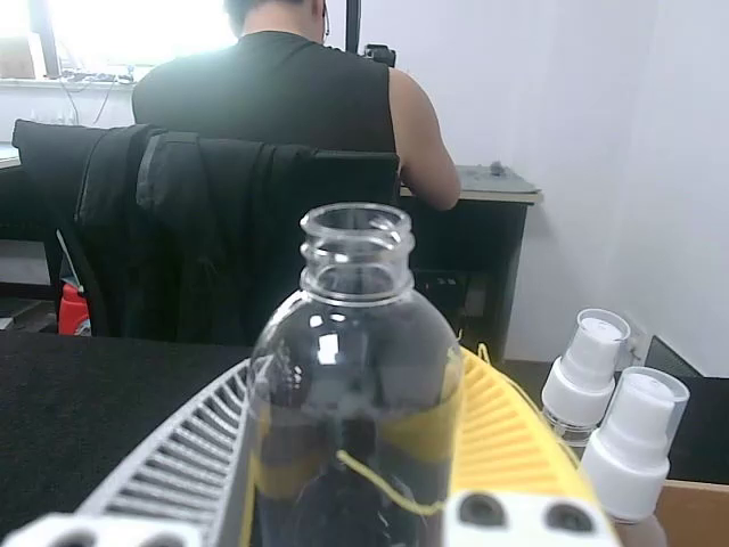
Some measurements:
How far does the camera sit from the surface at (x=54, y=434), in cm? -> 34 cm
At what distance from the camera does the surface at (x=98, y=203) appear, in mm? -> 655 mm
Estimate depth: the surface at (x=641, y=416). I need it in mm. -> 142 mm
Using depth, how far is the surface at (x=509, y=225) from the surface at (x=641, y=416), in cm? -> 164 cm
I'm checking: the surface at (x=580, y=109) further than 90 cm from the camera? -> yes
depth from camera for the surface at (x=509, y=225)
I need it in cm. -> 171 cm
